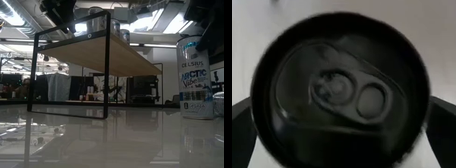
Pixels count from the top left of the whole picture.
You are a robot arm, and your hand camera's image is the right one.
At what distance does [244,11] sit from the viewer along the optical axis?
276 millimetres

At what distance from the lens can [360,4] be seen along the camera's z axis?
267 mm

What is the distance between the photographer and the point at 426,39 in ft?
0.820

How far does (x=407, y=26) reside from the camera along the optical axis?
0.255 metres

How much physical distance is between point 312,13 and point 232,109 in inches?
7.94

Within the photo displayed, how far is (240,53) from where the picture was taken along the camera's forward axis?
26.0cm

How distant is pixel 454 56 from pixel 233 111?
217 mm

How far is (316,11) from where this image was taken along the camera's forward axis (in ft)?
0.881

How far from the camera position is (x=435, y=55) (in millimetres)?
245

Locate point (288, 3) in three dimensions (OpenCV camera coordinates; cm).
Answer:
(-6.4, -9.3, 27.4)

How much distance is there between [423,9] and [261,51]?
17.8 centimetres

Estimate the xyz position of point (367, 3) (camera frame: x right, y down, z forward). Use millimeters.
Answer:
(25, -88, 267)

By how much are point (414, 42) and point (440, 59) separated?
2.9cm

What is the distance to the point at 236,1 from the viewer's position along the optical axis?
0.922ft

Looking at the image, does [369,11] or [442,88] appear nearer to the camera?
[442,88]

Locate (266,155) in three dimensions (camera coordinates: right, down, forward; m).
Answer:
(-0.074, 0.068, 0.232)

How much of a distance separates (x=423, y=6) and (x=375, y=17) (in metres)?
0.051

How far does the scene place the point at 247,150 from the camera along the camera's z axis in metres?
0.089
